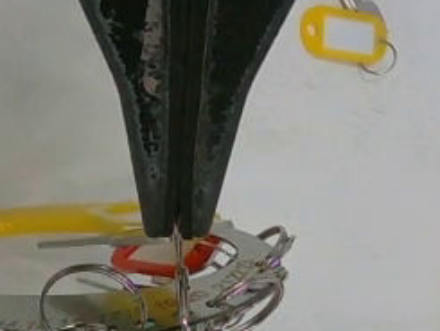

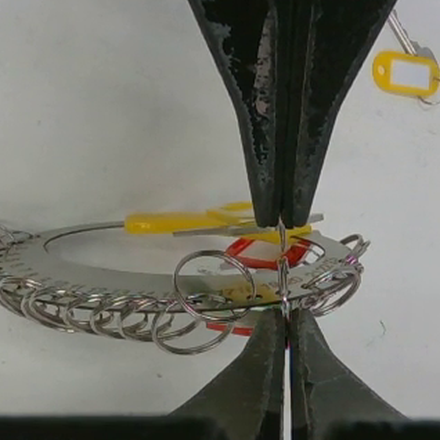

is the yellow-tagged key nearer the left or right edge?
Right.
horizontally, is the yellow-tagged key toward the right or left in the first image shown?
Right.
